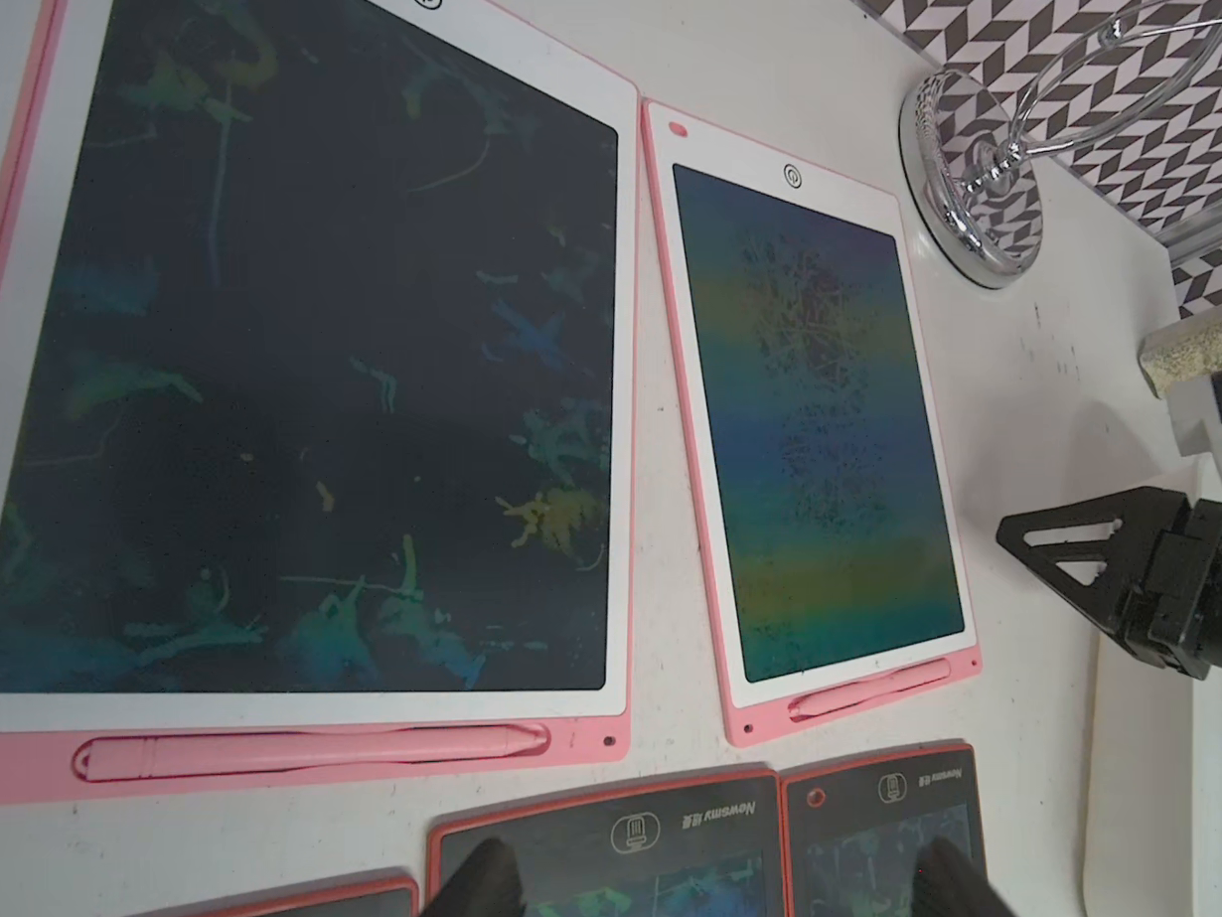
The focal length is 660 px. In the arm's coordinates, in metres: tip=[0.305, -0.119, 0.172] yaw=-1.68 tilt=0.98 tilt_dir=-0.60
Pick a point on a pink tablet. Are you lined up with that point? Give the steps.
Pink tablet: pixel (812, 433)
Spot straight below the gripper: (399, 816)
Error right in the picture ≈ 0.183 m
Error up in the picture ≈ 0.169 m
Picture right, in the arm's axes = (cos(yaw), sin(yaw)) = (cos(-1.68), sin(-1.68)) = (-0.109, -0.994)
Picture up, in the arm's axes = (-sin(yaw), cos(yaw)) = (0.994, -0.109)
Move = error right * picture right + error up * picture up = 0.183 * (-0.109, -0.994) + 0.169 * (0.994, -0.109) = (0.148, -0.200) m
New position = tip + move = (0.305, -0.119) + (0.148, -0.200) = (0.453, -0.319) m
Length of the move = sqrt(0.148^2 + (-0.200)^2) = 0.249 m
Lined up (within 0.02 m)? 0.249 >= 0.02, so no
